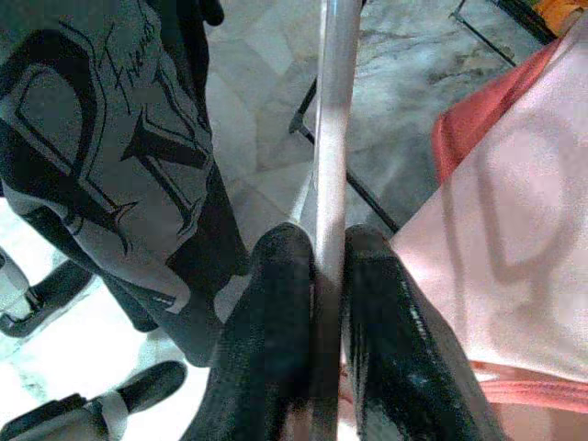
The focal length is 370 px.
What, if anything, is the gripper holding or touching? The dark gripper fingers appear to be on either side of a long, shiny, silvery bar, though it's unclear whether they are gripping it.
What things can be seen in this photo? Dark printed fabric, pink fabric, a long shiny bar, black gripper fingers, thin dark rods, a marbled floor
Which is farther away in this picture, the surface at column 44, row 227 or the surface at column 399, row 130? the surface at column 399, row 130
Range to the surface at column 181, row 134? 0.307m
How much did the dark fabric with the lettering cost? The photo can't show what the fabric cost.
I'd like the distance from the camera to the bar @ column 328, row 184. 0.084m
